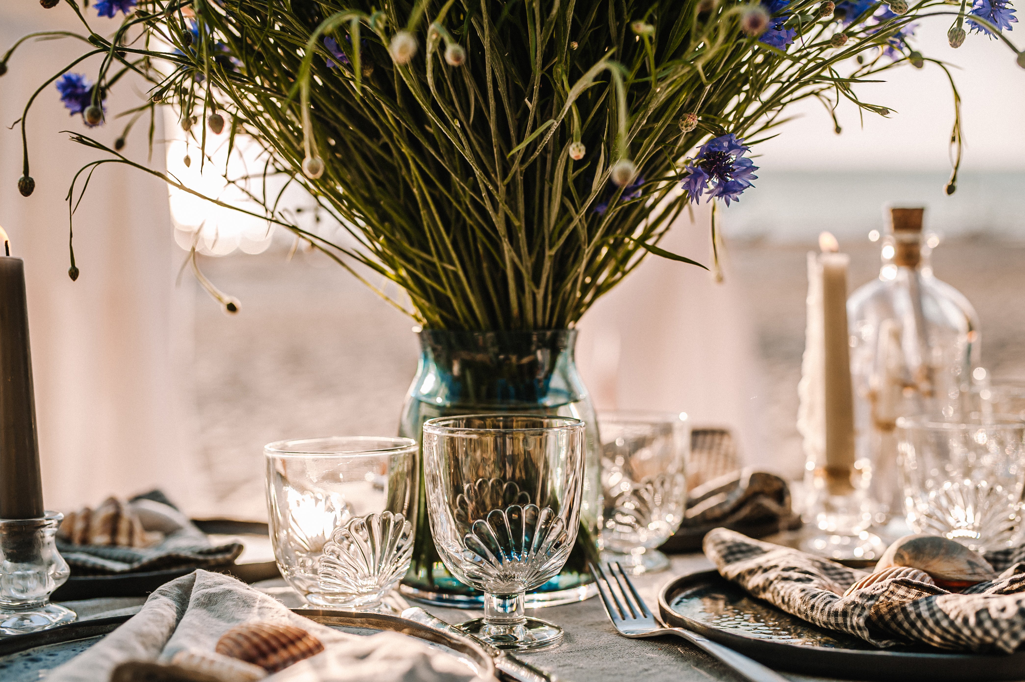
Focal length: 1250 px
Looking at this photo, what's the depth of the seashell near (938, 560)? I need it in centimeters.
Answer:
The z-distance from the camera to the seashell near (938, 560) is 75.5 centimeters.
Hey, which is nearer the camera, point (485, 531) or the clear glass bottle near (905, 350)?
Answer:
Between point (485, 531) and the clear glass bottle near (905, 350), the one closer to the camera is point (485, 531).
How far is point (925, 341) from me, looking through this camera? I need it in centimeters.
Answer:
Relative to the camera, point (925, 341) sits at a depth of 103.8 centimeters.
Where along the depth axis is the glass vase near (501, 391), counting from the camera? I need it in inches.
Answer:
The glass vase near (501, 391) is at a depth of 32.6 inches.
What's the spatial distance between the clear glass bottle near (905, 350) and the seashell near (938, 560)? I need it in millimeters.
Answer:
The vector from the clear glass bottle near (905, 350) to the seashell near (938, 560) has a length of 318 millimeters.
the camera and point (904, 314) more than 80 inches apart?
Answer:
no
